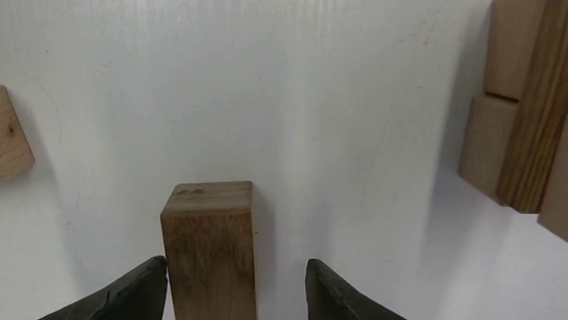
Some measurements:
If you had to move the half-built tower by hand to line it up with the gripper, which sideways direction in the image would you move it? Left
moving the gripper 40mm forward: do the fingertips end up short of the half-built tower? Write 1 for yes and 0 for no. 0
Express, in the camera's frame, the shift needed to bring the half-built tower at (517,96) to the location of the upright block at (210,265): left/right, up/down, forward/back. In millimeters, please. 91mm left, 51mm down, 16mm forward
